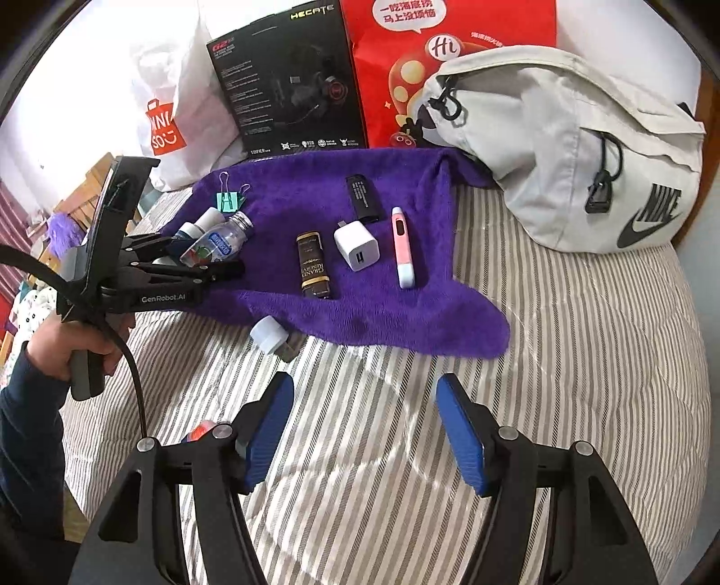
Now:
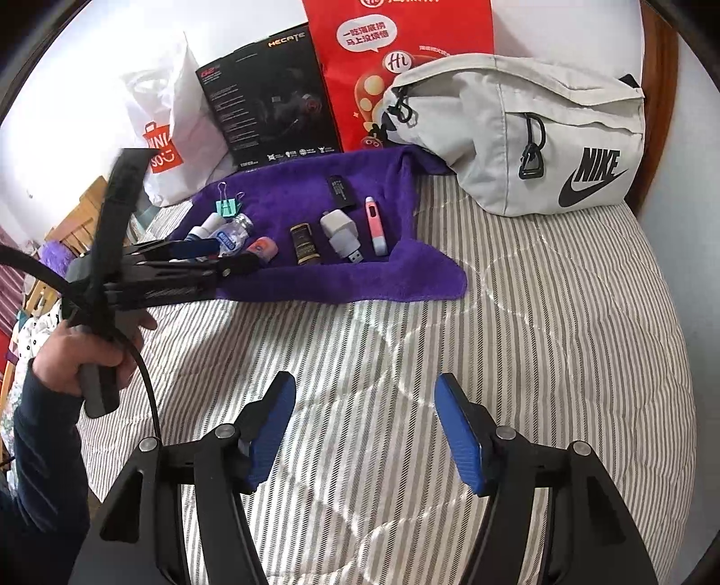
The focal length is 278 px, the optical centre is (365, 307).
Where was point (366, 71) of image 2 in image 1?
[405, 55]
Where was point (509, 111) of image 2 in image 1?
[584, 127]
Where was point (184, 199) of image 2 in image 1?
[186, 185]
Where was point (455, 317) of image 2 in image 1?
[491, 381]
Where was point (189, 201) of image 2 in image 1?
[191, 189]
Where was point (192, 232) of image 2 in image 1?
[183, 229]
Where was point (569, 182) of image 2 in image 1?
[631, 220]
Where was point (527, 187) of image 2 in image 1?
[588, 222]
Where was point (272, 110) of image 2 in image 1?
[289, 92]
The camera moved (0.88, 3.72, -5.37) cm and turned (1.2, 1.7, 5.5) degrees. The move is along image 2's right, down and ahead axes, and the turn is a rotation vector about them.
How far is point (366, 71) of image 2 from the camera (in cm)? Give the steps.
Same point in image 1: (405, 55)
Lens distortion: too large to triangulate
Depth ≈ 25.8 cm
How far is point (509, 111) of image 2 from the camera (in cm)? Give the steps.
Same point in image 1: (584, 127)
Lens distortion: too large to triangulate
Depth ≈ 17.7 cm
